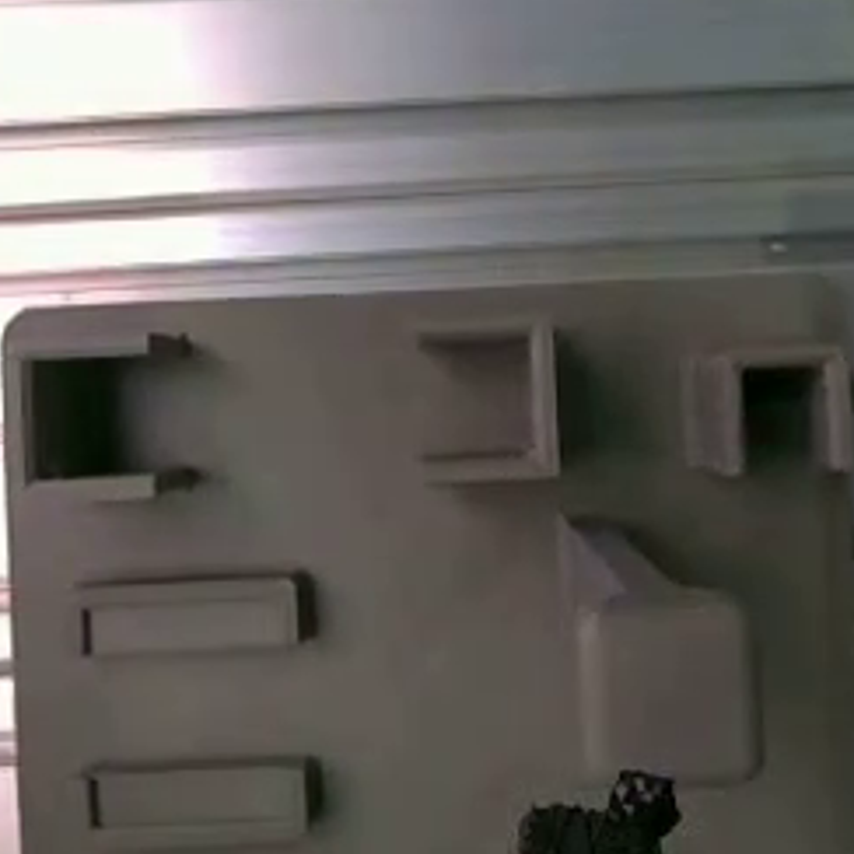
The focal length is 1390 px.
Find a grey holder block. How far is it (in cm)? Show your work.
Pixel: (666, 663)
Edge pixels: (578, 660), (748, 638)
Span in pixels = sqrt((748 - 578)^2 + (660 - 638)^2) = 171 px
Actual span: about 2.7 cm
Depth = focal length * actual span / span in pixels = 1390 * 2.7 / 171 = 21.9 cm
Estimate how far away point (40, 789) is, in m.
0.35
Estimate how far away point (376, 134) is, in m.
0.37
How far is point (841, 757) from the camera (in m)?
0.36
